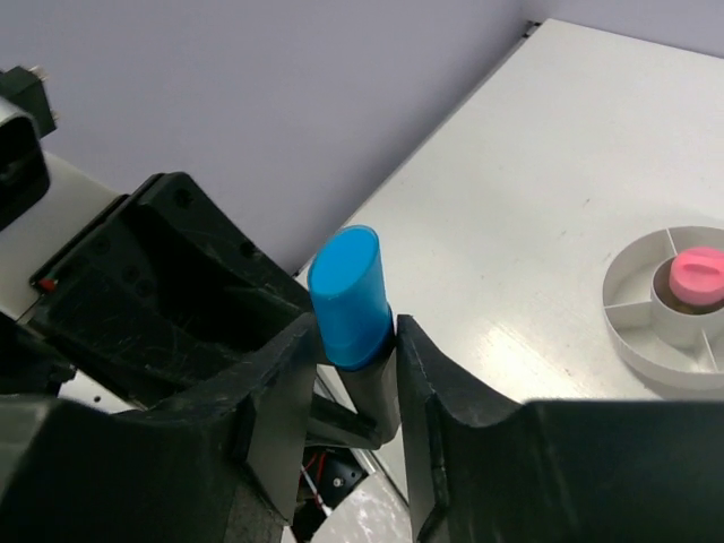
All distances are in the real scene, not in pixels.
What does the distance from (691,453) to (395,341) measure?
10.4 centimetres

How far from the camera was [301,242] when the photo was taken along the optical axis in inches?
32.16

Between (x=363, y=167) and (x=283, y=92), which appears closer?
(x=283, y=92)

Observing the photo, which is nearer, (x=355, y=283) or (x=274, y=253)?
(x=355, y=283)

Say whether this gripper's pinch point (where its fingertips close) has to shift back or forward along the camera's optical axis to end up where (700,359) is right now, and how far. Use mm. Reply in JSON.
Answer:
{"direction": "forward", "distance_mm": 265}

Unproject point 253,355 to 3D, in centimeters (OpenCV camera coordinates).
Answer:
(-2.8, 2.0, 10.4)

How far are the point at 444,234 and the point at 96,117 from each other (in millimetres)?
487

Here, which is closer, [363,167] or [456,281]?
[456,281]

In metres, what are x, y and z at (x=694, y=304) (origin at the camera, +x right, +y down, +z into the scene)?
(0.275, 0.031, 0.375)

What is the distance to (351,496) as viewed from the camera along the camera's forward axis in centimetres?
56.4

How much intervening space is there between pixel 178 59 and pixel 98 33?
3.37 inches

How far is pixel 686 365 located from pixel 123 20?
0.71 metres

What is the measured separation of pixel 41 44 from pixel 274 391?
1.877 feet

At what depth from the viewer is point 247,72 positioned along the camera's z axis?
0.60 meters

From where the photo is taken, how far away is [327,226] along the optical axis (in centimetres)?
83.1

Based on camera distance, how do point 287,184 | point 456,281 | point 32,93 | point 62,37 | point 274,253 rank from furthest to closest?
point 274,253
point 287,184
point 456,281
point 62,37
point 32,93

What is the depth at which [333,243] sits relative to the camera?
0.397 feet

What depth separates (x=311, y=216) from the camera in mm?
799

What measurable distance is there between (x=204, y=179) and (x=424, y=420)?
653 mm

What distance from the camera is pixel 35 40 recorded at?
467 mm

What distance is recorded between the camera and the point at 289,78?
64.0 centimetres

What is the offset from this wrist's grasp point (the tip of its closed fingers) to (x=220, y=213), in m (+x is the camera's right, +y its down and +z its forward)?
(-0.057, -0.042, 0.034)

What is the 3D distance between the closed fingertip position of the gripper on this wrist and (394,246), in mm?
574

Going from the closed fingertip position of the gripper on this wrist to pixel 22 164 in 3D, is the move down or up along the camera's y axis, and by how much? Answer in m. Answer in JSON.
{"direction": "up", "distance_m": 0.052}

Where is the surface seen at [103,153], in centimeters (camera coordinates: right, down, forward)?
(-34.2, -14.7, 56.0)

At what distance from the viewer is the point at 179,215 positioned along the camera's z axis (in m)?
0.17

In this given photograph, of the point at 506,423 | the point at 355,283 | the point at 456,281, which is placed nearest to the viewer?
the point at 506,423
